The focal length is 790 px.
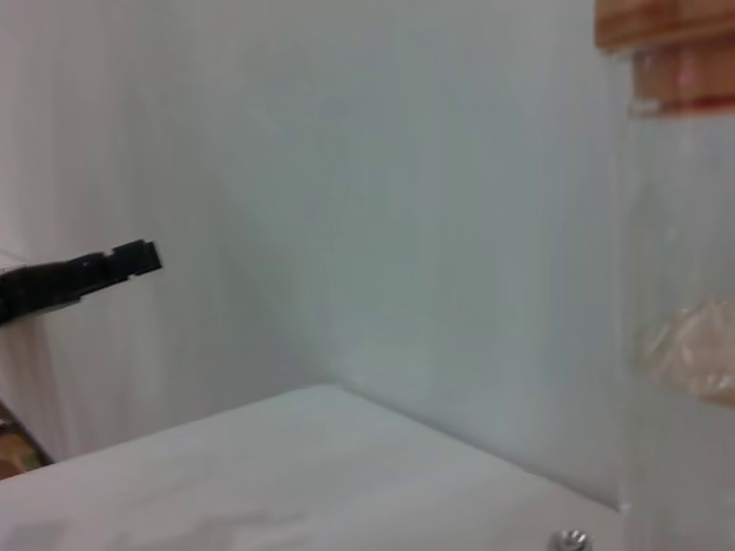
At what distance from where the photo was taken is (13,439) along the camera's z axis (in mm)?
2548

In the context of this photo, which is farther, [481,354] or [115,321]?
[115,321]

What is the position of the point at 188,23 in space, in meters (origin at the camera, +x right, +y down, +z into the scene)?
(-0.216, -0.305, 0.974)

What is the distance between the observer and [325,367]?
0.882 m

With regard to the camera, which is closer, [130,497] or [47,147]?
[130,497]

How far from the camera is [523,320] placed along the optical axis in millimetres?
632

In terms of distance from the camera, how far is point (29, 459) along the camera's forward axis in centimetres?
233.7

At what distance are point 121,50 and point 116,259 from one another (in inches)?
33.20

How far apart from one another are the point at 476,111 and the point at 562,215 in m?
0.112

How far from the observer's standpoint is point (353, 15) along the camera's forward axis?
2.374ft

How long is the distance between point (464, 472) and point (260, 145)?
0.435m

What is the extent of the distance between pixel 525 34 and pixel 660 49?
39.0cm

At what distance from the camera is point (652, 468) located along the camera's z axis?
1.828 feet

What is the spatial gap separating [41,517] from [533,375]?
414 millimetres

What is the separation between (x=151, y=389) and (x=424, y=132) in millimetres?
837

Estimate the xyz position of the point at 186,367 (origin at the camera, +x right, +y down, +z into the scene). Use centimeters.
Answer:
(-27.3, 13.9, 120.1)

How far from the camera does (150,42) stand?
1070mm

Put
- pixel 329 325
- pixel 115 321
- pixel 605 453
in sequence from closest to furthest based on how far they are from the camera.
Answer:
pixel 605 453, pixel 329 325, pixel 115 321

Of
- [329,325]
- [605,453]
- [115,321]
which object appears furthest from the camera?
[115,321]

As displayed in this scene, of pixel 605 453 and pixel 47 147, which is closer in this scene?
pixel 605 453

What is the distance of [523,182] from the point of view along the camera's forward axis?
0.603 m

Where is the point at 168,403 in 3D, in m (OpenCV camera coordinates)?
(-0.320, 0.206, 1.287)

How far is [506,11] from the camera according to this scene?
58.5cm
